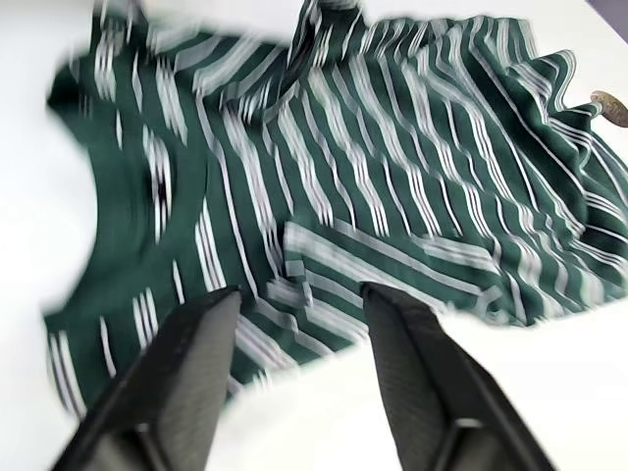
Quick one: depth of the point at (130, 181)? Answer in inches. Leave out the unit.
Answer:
7.1
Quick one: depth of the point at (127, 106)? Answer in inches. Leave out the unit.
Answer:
7.6
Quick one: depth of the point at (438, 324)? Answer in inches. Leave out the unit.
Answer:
2.8
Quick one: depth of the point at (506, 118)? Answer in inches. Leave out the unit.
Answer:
10.6
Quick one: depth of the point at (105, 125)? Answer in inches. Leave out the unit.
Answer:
7.5
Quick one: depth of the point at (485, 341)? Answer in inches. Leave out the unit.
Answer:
7.8
